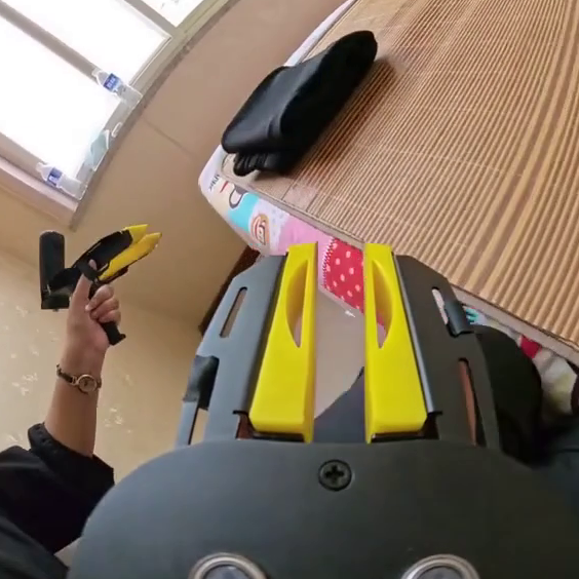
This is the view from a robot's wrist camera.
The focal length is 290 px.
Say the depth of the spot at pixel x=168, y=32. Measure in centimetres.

93.0 centimetres

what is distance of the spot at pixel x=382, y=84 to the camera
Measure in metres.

0.411 metres

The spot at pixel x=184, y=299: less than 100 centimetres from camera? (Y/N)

N

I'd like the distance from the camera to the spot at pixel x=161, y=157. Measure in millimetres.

1112 millimetres

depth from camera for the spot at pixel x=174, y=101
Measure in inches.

39.8 inches

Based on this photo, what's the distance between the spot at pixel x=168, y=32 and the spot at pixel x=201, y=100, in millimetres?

414 millimetres

